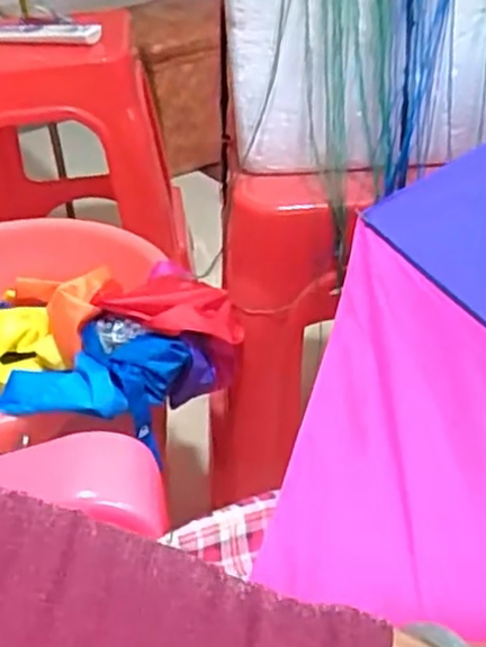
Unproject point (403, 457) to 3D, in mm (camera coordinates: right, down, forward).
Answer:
(92, 77, 435)

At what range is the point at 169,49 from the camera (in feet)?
5.103

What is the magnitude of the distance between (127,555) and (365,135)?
478 mm

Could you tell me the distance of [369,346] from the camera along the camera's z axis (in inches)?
17.83

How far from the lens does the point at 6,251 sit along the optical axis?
89.8 centimetres

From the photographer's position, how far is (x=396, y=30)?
0.618 metres

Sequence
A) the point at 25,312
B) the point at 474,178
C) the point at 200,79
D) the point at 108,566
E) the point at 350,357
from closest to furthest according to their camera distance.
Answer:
the point at 108,566 → the point at 350,357 → the point at 474,178 → the point at 25,312 → the point at 200,79

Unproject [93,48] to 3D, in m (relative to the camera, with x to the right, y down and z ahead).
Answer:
(-0.215, -0.398, 1.099)

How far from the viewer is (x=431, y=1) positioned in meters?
0.612

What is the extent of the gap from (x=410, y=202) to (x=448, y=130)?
0.190 meters

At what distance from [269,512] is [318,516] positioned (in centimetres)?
2.7

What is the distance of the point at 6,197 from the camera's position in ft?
4.562

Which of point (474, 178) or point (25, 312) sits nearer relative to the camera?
point (474, 178)

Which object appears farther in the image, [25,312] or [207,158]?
[207,158]

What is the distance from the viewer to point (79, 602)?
0.307 m

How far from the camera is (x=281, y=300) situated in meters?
0.700

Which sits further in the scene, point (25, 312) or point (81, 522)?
point (25, 312)

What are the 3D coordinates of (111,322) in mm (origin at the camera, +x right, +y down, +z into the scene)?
(-115, -1, 673)

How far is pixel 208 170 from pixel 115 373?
1.141 meters

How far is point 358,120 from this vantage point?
26.75 inches

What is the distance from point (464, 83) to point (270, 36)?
0.574 ft

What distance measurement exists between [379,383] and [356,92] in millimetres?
306

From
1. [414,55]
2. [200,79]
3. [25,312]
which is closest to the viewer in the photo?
[414,55]
